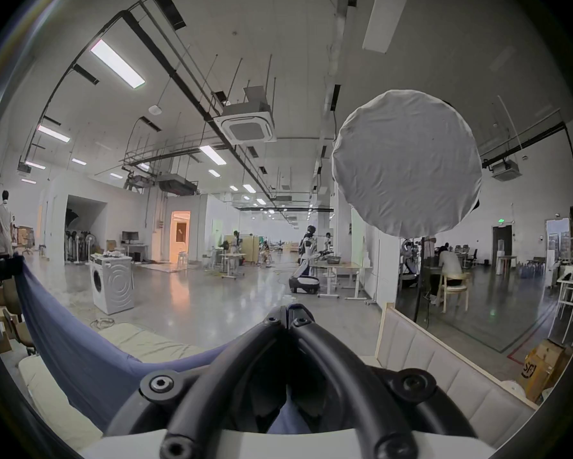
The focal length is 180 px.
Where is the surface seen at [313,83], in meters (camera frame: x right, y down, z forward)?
(0.706, -3.820, 3.742)

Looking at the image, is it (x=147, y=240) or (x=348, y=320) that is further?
(x=147, y=240)

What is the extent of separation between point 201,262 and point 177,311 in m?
4.375

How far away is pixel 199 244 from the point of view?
6755 millimetres

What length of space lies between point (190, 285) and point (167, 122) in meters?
5.569

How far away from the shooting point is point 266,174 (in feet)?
27.758

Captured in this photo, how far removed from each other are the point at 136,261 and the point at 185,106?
5983 mm

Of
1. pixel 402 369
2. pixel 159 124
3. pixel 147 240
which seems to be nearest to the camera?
pixel 402 369

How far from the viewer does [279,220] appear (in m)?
7.590

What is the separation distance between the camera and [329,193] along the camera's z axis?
298.90 inches

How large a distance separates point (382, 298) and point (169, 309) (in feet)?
12.095

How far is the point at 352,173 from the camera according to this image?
951mm

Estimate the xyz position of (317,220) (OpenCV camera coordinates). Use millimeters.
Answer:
(1268, -361, 7493)

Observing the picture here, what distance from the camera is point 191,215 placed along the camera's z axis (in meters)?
6.953

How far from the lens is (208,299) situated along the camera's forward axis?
3.340 meters

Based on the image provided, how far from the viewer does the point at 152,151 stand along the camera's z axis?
6163 mm

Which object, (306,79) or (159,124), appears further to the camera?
(159,124)

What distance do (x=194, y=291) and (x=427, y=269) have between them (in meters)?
5.270

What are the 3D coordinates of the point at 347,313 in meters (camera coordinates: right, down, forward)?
(1.065, 1.451, 2.839)

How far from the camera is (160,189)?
6.686 metres

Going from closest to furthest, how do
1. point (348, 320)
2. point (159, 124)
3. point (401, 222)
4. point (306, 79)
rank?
1. point (401, 222)
2. point (348, 320)
3. point (306, 79)
4. point (159, 124)

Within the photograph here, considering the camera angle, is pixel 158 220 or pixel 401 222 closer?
pixel 401 222

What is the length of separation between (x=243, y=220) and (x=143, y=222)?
4511mm
